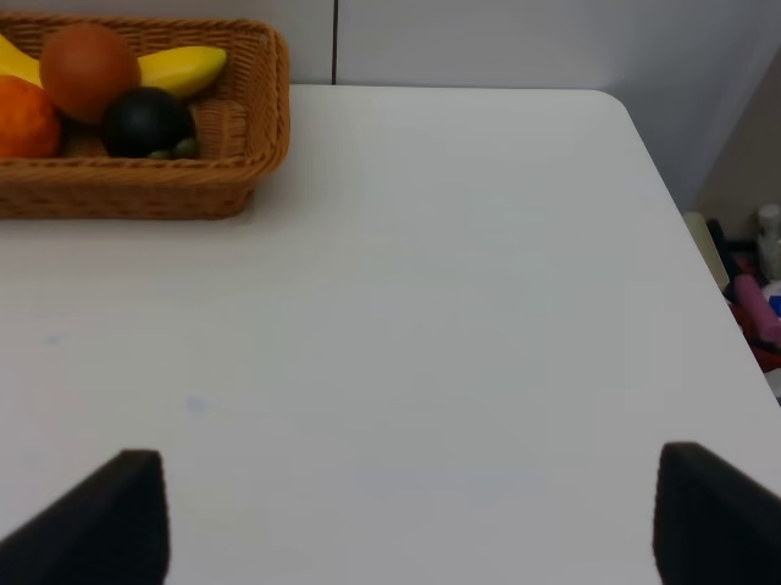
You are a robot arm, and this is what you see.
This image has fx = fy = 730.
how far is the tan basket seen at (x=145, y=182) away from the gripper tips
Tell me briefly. My estimate: 39 cm.
